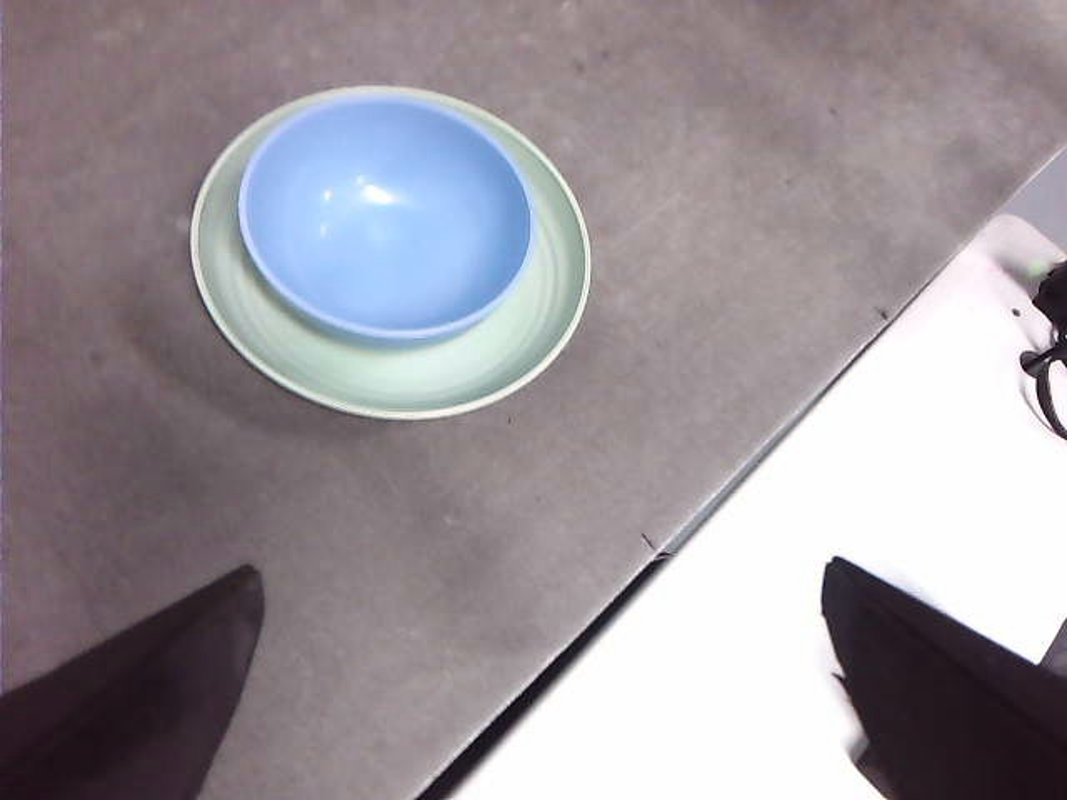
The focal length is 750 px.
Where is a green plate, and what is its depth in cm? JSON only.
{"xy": [464, 374], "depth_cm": 39.0}
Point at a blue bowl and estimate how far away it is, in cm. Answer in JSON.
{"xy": [387, 215], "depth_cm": 41.8}
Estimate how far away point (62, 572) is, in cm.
32.1
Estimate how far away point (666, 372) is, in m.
0.422
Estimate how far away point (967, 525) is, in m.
0.424
